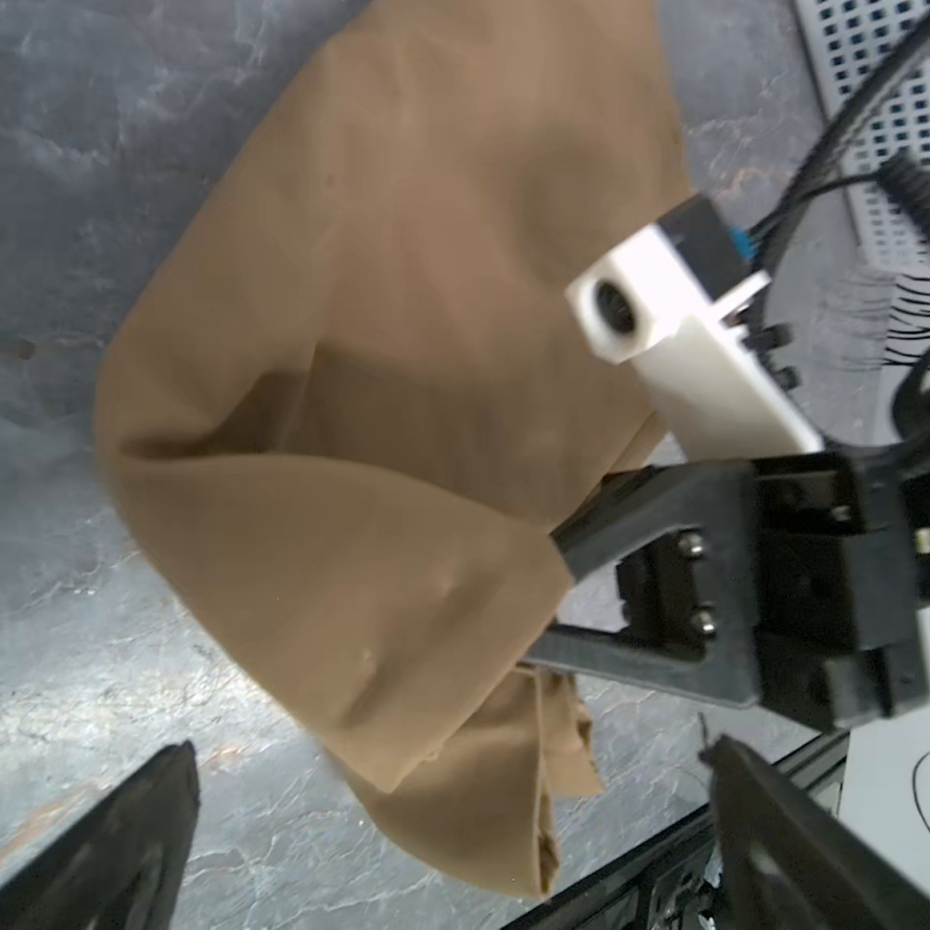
- In this picture, how far from the camera is the draped tan skirt at <391, 384>, in centimeters?
- 18.9cm
- Calculate the end-effector-frame translation, excluding approach, that aligns the gripper with the draped tan skirt at <391, 384>. (in centimeters)
- 2.0cm left; 2.2cm up
